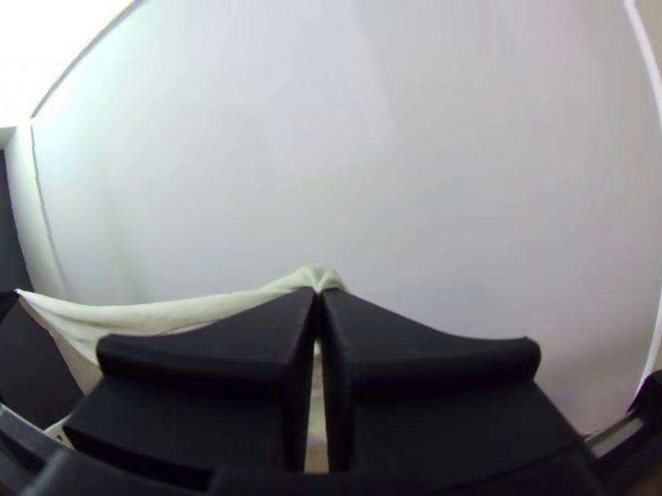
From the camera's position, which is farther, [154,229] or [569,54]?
[154,229]

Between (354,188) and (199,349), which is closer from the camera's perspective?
(199,349)

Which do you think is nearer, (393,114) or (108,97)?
(393,114)

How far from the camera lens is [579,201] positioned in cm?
43.0

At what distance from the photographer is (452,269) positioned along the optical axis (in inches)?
21.26

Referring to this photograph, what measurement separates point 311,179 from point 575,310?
1.936 feet

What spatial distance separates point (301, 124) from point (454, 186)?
0.950 feet

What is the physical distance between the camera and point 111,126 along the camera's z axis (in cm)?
65.4

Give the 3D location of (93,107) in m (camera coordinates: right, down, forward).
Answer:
(-0.695, -0.389, 0.656)

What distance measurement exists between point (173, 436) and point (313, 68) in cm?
56.9

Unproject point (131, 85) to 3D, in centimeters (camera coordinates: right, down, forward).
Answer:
(-50.6, -39.4, 59.9)

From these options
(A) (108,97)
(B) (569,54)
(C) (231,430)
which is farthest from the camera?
(A) (108,97)

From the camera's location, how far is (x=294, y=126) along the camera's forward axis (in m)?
0.533

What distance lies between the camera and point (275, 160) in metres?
0.564

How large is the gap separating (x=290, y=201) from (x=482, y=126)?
370mm

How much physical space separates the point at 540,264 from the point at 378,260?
1.013 feet

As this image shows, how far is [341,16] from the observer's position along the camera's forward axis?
0.443m

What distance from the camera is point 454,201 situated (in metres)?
0.503

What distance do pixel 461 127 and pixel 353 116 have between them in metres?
0.183

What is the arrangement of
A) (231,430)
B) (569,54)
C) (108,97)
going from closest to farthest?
(231,430)
(569,54)
(108,97)

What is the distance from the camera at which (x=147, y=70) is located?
1.882ft

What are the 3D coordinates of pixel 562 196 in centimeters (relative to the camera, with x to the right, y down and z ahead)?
(40.6, -7.7, 43.9)

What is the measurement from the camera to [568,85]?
0.373 meters
